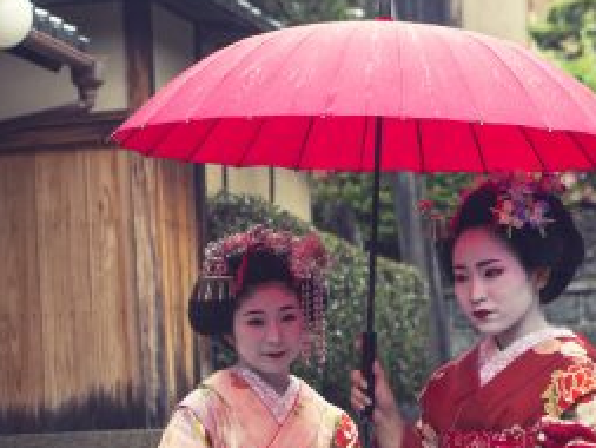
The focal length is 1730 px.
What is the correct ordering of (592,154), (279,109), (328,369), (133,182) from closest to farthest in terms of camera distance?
(279,109) → (592,154) → (133,182) → (328,369)

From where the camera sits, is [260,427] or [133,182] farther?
[133,182]

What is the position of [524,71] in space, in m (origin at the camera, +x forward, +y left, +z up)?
(4.75, -0.60, 0.41)

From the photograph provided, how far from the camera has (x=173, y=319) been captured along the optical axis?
12.3 metres

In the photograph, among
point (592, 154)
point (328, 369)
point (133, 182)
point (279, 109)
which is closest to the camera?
point (279, 109)

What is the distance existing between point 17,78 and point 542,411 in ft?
26.1

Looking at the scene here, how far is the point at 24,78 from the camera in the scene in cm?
1205

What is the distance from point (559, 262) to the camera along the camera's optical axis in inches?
194

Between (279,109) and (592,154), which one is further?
(592,154)

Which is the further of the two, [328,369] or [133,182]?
[328,369]

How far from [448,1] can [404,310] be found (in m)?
17.0

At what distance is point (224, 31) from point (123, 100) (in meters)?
1.92

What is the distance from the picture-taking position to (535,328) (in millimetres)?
4885

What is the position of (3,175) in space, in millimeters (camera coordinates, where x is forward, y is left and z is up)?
(12137, 2078, 346)

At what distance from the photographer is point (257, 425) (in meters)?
5.08

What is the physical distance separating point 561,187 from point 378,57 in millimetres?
732

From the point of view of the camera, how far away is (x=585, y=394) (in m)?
4.73

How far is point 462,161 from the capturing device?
17.5 feet

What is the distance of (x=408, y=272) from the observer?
17706 millimetres

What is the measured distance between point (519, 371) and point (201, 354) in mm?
8221

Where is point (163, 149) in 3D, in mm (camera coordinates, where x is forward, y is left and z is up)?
(5222, 404, 224)

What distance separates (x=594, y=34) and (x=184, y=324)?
1960 centimetres

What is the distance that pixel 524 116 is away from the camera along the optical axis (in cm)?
451
